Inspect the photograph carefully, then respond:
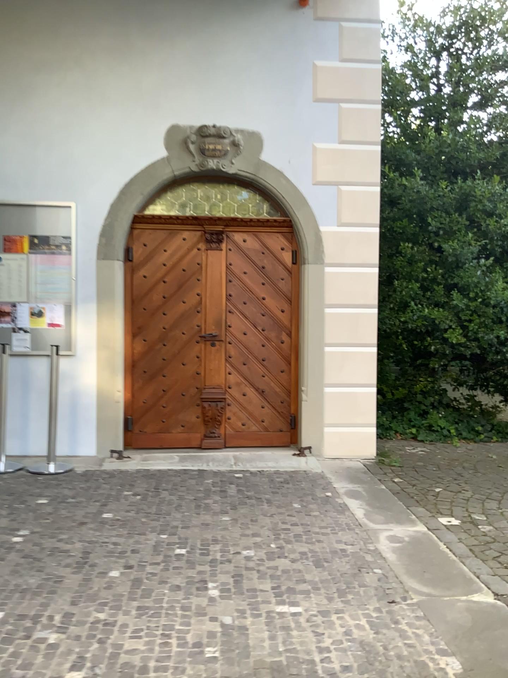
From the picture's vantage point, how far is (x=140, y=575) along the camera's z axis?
8.96ft

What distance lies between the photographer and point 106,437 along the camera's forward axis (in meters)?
4.89

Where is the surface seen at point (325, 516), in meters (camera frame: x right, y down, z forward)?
(0.47, 1.19, 3.63)

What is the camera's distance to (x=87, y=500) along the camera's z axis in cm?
376

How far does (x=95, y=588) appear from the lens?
2.59 meters

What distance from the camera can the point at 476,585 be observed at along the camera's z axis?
2.77m

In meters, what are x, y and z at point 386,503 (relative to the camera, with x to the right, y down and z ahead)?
(0.93, 1.19, 3.92)

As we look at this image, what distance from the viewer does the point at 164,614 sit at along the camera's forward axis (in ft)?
7.81

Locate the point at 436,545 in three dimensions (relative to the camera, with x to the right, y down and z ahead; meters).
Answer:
(1.05, 1.23, 3.23)

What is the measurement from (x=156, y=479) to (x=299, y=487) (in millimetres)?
1089

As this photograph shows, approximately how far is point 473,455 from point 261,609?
9.85 ft

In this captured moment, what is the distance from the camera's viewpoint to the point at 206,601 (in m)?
2.50

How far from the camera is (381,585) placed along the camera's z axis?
8.97 ft

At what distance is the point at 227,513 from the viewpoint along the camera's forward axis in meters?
3.61

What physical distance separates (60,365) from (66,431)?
0.55 metres

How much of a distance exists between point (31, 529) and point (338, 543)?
1765mm
